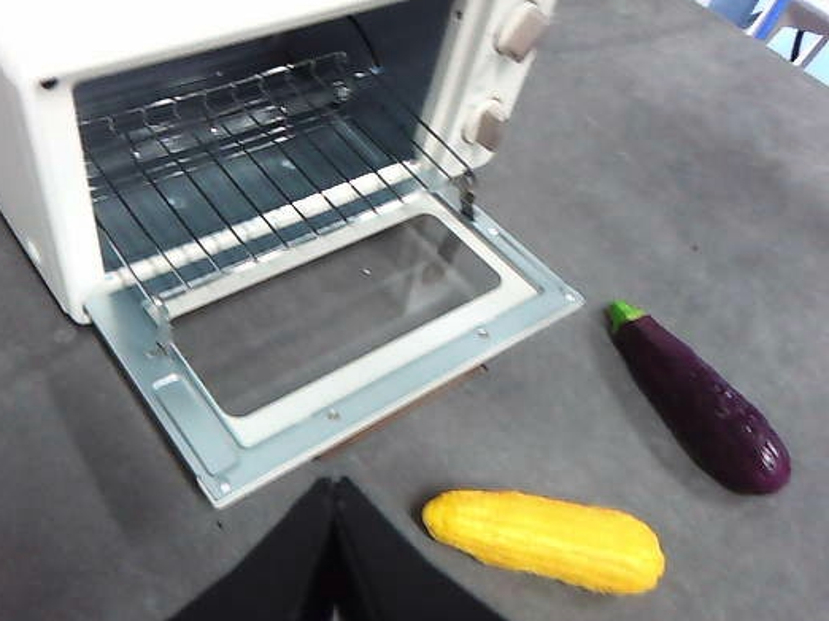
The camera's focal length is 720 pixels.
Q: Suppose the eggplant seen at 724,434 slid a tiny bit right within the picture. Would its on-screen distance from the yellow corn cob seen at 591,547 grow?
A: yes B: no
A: A
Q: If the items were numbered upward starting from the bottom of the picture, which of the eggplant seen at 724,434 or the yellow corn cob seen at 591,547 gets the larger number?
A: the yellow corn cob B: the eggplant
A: B
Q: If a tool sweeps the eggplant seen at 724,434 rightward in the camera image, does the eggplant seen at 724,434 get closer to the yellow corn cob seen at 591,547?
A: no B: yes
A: A
